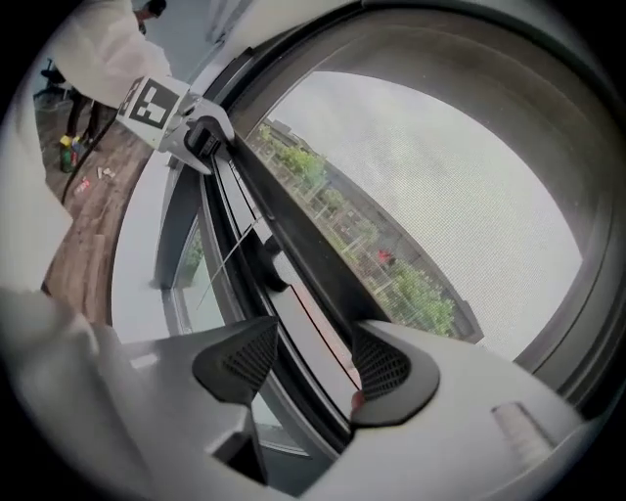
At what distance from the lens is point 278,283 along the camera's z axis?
0.16 m

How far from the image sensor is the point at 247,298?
0.15 m

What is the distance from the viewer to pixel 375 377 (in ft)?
0.20

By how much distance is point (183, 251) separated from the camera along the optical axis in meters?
0.56
